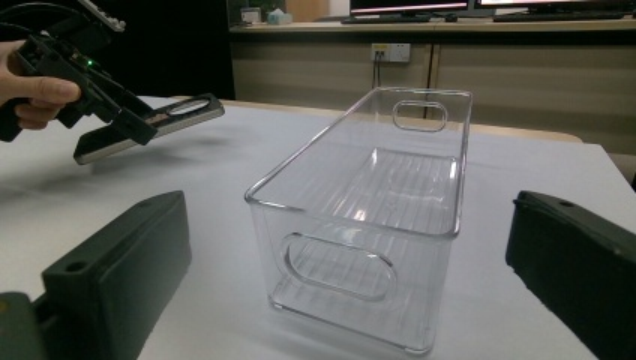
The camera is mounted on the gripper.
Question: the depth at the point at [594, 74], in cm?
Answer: 122.9 cm.

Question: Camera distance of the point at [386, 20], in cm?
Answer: 159.3 cm.

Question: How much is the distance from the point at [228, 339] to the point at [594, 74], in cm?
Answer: 160.0 cm.

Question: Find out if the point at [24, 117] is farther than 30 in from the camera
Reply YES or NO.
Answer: NO.

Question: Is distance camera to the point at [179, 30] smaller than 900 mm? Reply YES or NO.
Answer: NO.

